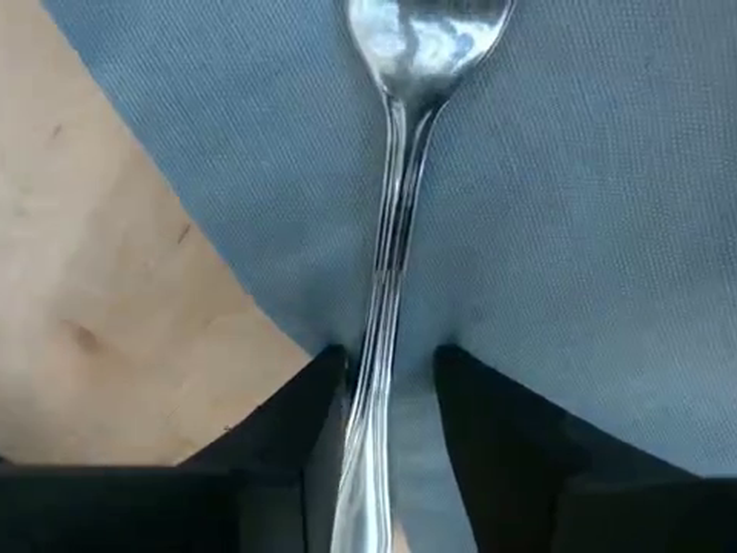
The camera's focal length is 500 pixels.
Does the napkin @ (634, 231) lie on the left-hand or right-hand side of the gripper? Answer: right
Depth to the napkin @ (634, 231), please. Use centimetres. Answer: 9.4
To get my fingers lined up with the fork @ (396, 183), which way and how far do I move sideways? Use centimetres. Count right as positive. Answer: +0.2
